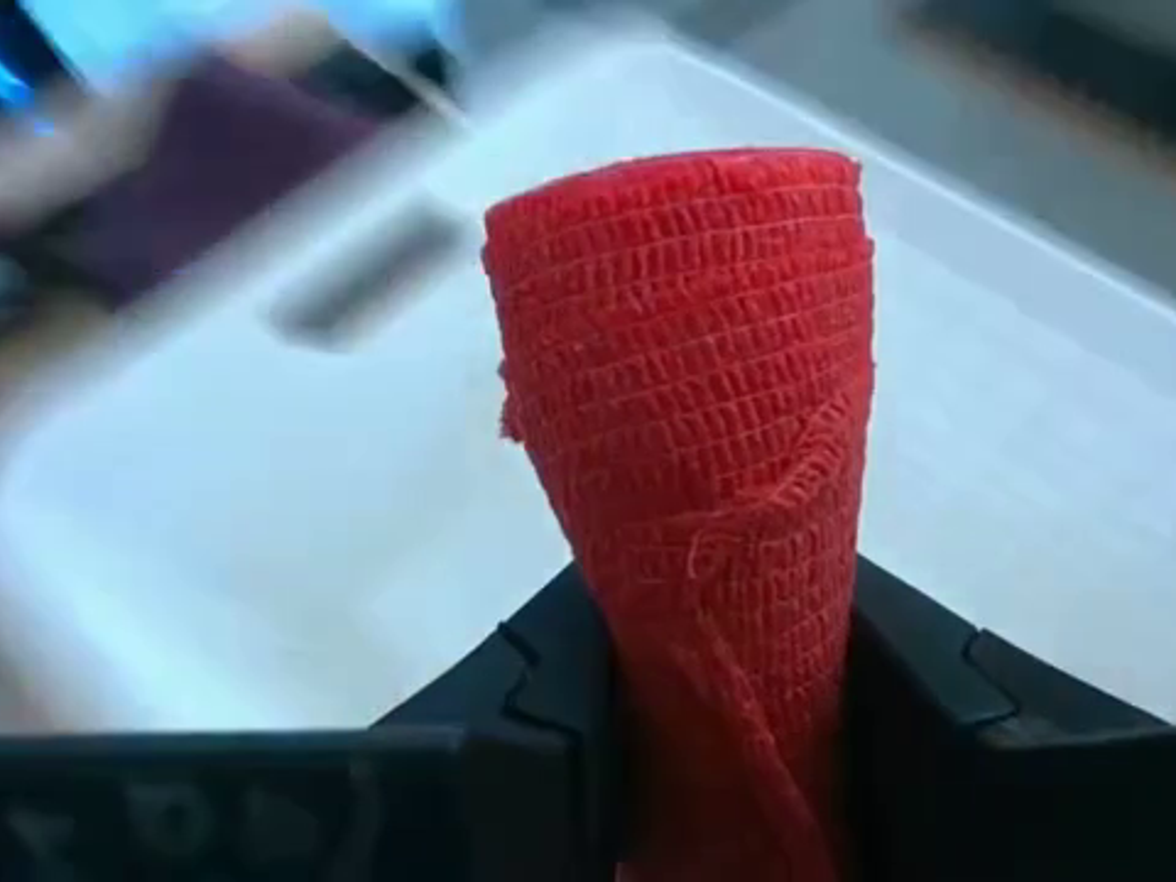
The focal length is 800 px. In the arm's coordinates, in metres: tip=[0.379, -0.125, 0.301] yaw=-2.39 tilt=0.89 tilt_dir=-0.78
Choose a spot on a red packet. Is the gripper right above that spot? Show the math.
Red packet: pixel (684, 368)
Going straight down, the gripper lands at: (735, 578)
Offset right in the image: about -0.007 m
Offset up in the image: about 0.001 m
Image right, in the arm's axes = (cos(yaw), sin(yaw)) = (cos(-2.39), sin(-2.39)) = (-0.731, -0.683)
Image up, in the arm's axes = (-sin(yaw), cos(yaw)) = (0.683, -0.731)
Move = offset right * image right + offset up * image up = -0.007 * (-0.731, -0.683) + 0.001 * (0.683, -0.731) = (0.006, 0.004) m
Goal = tip + move = (0.379, -0.125) + (0.006, 0.004) = (0.385, -0.121) m
Length of the move = sqrt(0.006^2 + 0.004^2) = 0.007 m
Lined up (within 0.02 m)? 0.007 < 0.02, so yes
